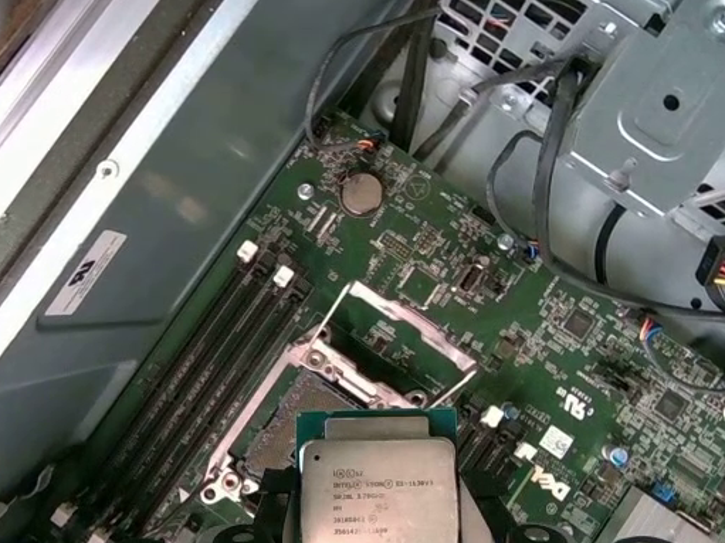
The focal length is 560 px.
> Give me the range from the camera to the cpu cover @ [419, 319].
27.4 centimetres.
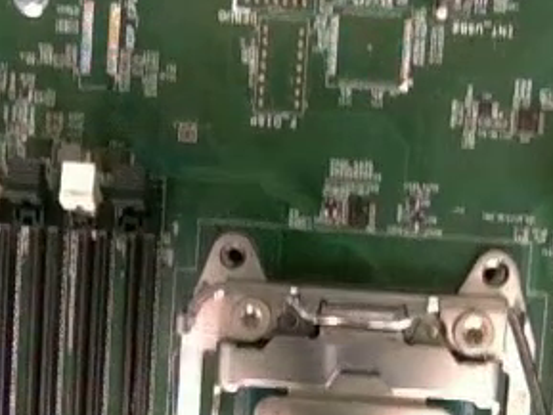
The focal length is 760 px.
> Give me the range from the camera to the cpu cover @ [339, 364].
15.5 centimetres.
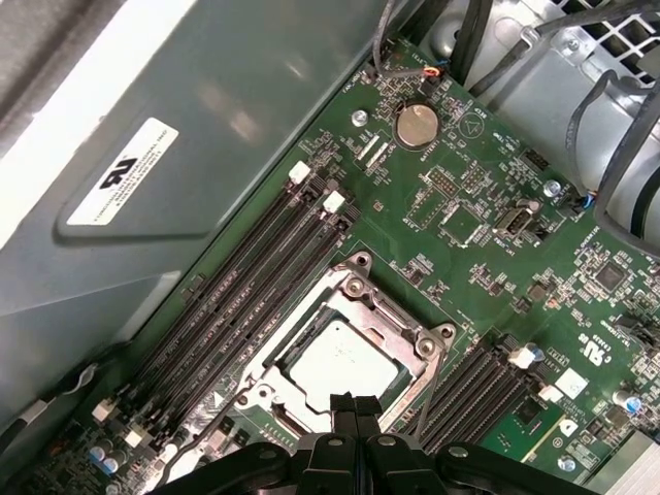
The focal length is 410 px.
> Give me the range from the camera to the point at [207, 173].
14.0 centimetres.
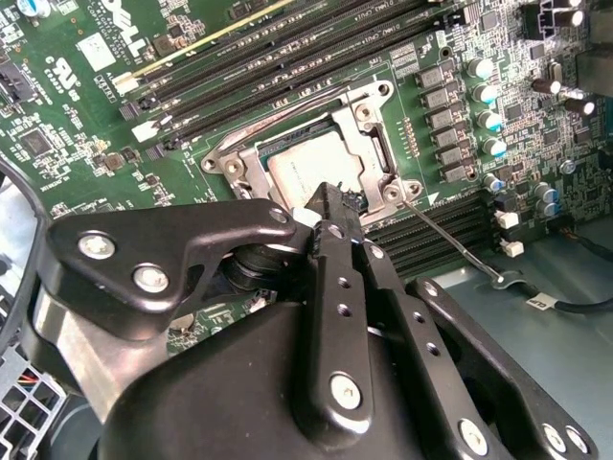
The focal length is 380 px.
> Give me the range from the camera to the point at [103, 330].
7.0 centimetres.
